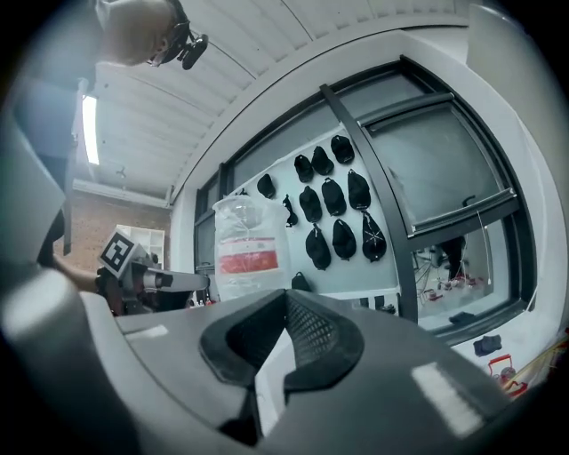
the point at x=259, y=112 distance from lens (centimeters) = 121.7
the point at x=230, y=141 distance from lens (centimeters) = 153.2
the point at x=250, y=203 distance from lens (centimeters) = 41.7
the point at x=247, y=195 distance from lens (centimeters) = 145.2
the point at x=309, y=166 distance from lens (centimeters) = 100.1
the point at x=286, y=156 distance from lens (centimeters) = 118.7
